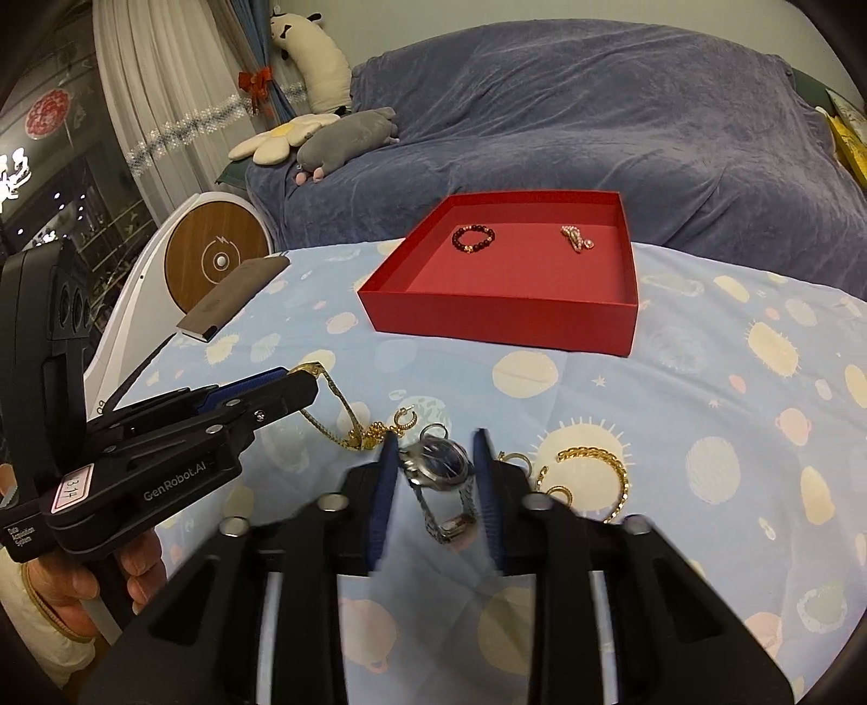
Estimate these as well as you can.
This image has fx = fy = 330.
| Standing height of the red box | 5 cm |
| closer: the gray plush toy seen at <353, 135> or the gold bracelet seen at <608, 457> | the gold bracelet |
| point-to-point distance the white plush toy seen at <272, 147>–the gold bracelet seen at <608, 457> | 142 cm |
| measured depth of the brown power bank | 46 cm |
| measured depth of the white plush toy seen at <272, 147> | 102 cm |
